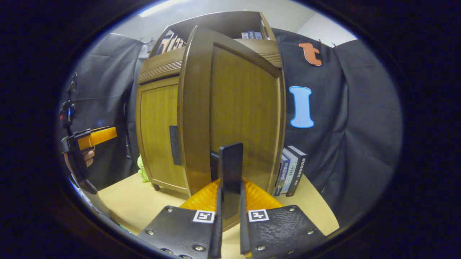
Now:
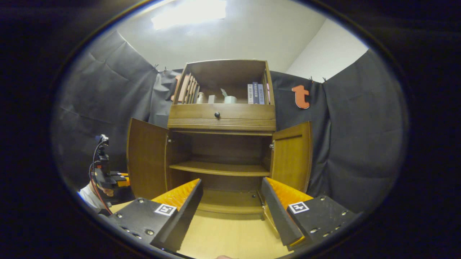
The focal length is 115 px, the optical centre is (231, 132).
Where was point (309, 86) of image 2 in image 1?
[319, 46]
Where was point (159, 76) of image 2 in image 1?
[145, 46]
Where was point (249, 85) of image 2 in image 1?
[243, 33]
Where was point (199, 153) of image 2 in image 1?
hidden
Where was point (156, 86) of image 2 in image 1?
[141, 55]
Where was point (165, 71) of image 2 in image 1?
[151, 41]
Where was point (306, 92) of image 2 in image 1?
[316, 51]
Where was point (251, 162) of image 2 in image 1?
hidden
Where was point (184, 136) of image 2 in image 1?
hidden
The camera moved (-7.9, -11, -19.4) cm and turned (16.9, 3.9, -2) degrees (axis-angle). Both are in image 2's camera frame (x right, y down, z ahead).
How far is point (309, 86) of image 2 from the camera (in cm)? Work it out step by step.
In image 1: (319, 46)
Lens distortion: too large to triangulate
Depth by eye ≈ 99.6 cm
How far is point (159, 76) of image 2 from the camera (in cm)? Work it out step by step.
In image 1: (145, 46)
Lens distortion: too large to triangulate
Depth by eye ≈ 94.8 cm
